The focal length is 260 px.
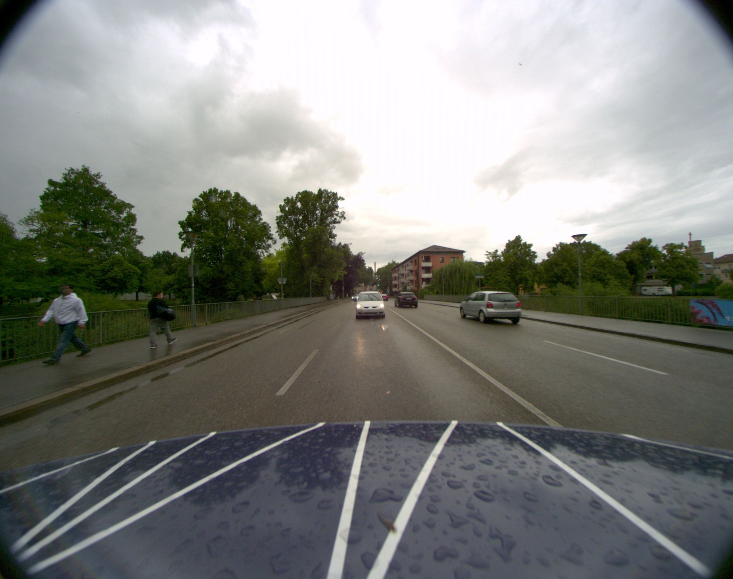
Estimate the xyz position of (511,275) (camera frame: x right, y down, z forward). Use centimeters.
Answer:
(3028, -361, 5427)

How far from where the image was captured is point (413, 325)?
454 inches

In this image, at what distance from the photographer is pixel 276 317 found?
16.8 m

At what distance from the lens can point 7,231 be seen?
123ft

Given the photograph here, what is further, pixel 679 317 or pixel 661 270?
pixel 661 270

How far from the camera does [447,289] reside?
50.0m

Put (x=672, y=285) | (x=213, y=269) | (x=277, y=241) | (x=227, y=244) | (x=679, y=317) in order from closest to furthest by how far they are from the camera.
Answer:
(x=679, y=317) → (x=213, y=269) → (x=227, y=244) → (x=277, y=241) → (x=672, y=285)

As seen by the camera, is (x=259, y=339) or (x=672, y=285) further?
(x=672, y=285)

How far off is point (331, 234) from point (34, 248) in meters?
47.6

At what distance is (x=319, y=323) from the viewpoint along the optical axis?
45.9ft

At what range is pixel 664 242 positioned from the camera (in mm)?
60582

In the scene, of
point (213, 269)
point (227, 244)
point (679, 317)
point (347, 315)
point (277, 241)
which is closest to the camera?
point (679, 317)

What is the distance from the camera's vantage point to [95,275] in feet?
141

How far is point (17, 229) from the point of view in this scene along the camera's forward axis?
39994 mm

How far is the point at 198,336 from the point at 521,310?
40.5ft

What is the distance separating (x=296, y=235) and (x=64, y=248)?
4381cm

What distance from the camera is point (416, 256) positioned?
224 feet

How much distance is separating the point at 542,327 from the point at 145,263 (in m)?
85.5

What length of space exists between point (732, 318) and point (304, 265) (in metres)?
49.3

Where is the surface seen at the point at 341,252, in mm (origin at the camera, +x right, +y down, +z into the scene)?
(-4933, -7252, 47355)

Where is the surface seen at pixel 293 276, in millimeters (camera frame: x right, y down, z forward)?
(-16772, -3489, 57836)

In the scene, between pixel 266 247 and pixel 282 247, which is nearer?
pixel 266 247

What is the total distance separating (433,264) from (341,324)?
54.9 meters
